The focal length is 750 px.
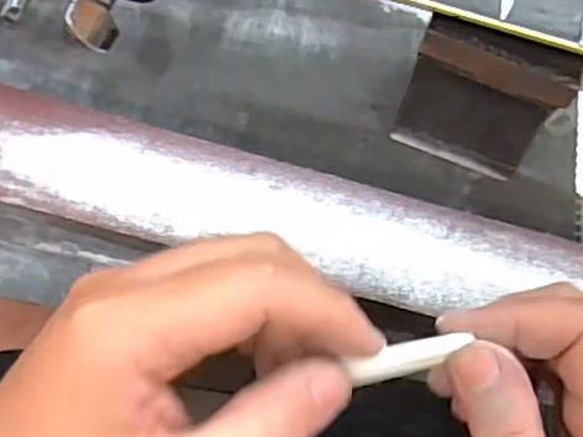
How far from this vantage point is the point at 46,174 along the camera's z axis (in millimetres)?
339

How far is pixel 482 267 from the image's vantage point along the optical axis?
332 mm

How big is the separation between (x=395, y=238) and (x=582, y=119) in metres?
0.131

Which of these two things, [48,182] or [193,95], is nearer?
[48,182]

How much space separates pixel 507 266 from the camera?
33.3 centimetres

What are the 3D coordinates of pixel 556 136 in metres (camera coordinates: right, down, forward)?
(0.135, -0.040, 0.386)

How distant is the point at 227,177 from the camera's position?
0.342 meters

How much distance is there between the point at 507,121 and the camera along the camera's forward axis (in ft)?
1.116

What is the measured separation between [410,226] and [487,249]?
0.118 feet

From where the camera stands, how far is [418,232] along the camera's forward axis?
33.7 centimetres

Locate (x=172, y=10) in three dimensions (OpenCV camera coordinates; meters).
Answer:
(-0.059, -0.101, 0.397)

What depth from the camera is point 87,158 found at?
342mm

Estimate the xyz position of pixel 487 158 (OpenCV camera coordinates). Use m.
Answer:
(0.093, -0.027, 0.360)

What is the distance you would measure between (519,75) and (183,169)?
147 mm

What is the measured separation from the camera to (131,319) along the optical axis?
0.210 m

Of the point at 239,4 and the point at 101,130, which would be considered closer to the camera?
the point at 101,130

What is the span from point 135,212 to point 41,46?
0.109 metres

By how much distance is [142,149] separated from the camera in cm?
34.3
